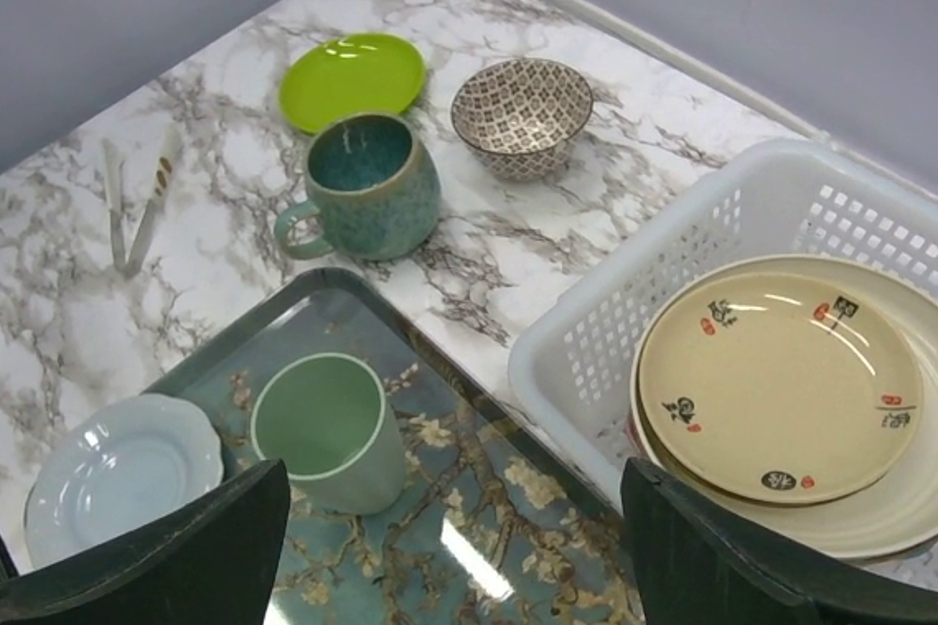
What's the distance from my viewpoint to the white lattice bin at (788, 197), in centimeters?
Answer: 43.1 cm
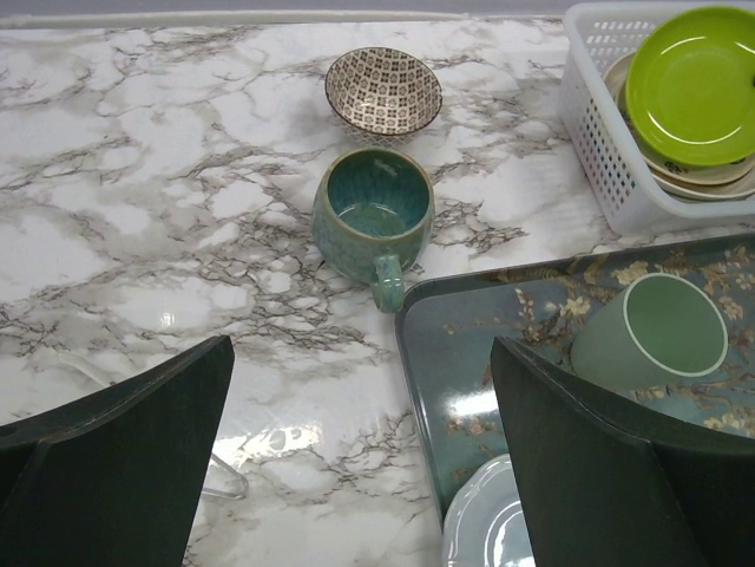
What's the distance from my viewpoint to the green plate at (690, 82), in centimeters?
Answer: 45.2 cm
